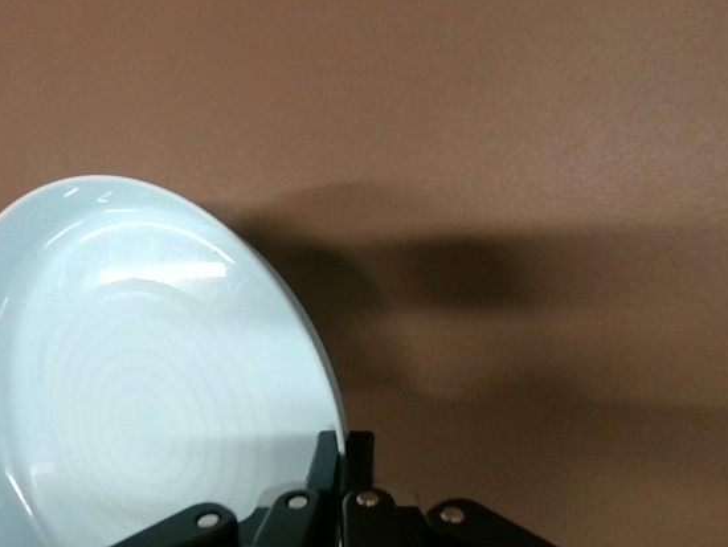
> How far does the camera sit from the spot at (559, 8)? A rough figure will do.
roughly 18 cm
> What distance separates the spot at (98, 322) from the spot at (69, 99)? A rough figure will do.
roughly 14 cm
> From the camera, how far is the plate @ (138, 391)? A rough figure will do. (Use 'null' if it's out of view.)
roughly 19 cm
